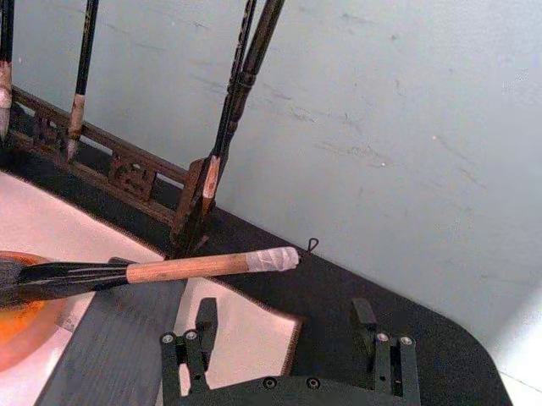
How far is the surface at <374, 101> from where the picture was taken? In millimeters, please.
391 millimeters

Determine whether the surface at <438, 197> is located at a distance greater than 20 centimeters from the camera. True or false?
true

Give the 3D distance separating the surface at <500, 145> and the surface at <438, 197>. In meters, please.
0.086 meters

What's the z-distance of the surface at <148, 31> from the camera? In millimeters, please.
435 millimeters

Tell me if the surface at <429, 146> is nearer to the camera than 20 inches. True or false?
true

